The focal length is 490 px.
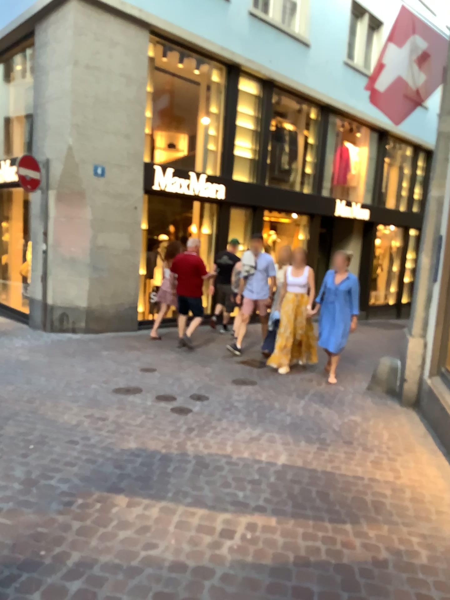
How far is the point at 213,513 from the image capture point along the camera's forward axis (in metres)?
2.54

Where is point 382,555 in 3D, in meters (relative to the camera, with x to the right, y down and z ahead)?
(0.73, 1.20, 2.25)

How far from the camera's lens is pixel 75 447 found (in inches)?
128

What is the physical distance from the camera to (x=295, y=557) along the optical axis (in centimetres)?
219

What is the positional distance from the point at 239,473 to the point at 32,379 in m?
2.65

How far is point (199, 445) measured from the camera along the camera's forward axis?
3.48 metres

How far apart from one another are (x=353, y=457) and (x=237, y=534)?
1394mm

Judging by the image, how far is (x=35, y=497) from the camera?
8.40ft

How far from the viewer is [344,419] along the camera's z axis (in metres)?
4.32

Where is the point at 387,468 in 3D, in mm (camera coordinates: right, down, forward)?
(1089, 1174, 3285)

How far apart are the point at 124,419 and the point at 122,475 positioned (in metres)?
1.01

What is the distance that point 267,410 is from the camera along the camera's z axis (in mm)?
4465

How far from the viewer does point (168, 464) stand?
3113mm

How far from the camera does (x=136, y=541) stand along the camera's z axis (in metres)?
2.23

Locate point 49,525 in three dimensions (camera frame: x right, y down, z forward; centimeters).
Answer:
(-82, 109, 231)
